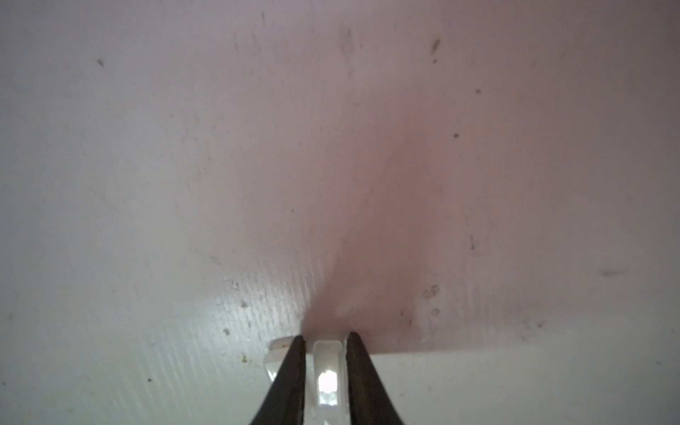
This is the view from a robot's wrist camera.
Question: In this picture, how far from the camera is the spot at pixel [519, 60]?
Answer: 6.8 cm

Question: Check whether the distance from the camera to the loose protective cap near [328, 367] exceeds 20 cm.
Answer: no

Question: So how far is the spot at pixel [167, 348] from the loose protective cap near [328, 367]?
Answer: 7.3 cm

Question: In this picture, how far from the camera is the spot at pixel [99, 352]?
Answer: 11.2 cm

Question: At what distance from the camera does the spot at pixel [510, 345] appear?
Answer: 9.0 cm

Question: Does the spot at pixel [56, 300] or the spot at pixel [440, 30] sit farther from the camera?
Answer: the spot at pixel [56, 300]

